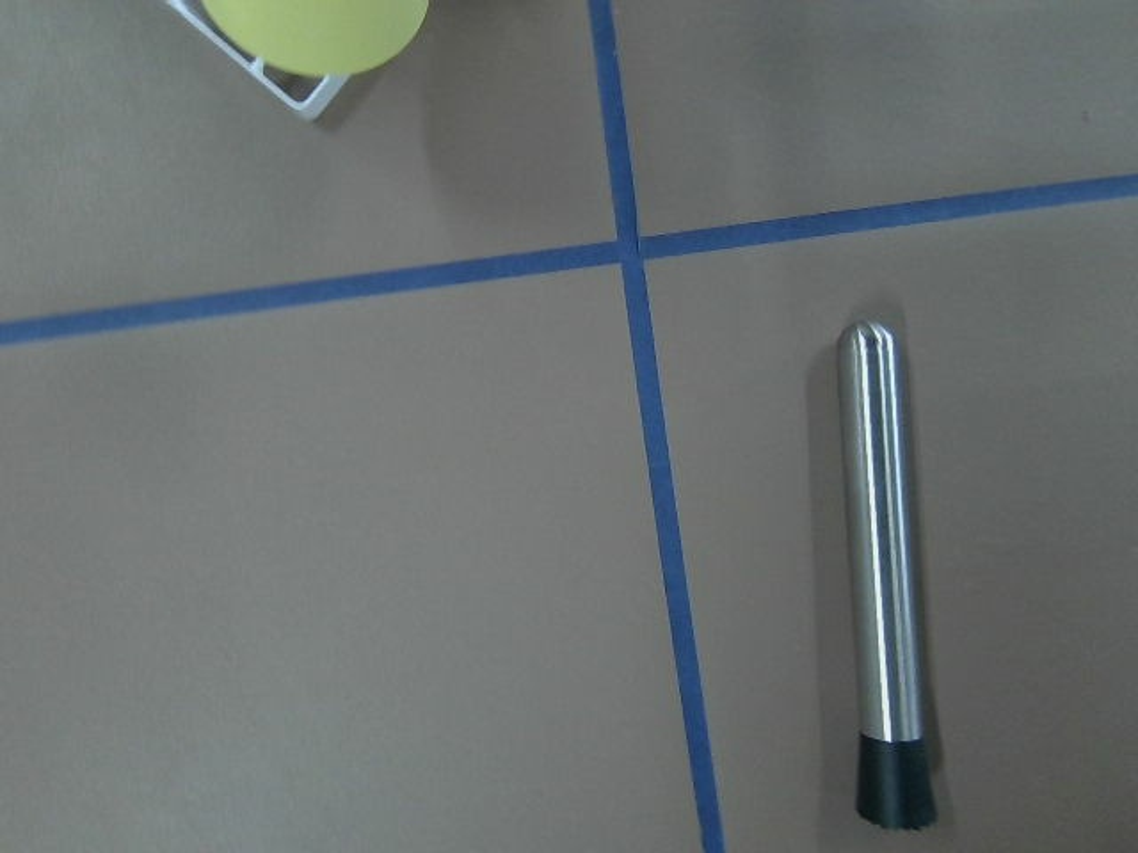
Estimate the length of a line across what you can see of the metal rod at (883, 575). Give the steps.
True span ≈ 2.8 cm
Endpoints: (852, 577), (916, 574)
Apparent span = sqrt((916 - 852)^2 + (577 - 574)^2) = 64 px
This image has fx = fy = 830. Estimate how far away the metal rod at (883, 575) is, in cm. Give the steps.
Distance = focal length * true span / apparent span = 830 * 2.8 / 64 = 36.3 cm
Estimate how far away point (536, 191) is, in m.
0.356
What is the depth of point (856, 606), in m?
0.364
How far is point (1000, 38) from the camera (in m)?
0.357
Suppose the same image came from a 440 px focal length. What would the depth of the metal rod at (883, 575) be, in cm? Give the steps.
Distance = focal length * true span / apparent span = 440 * 2.8 / 64 = 19.2 cm
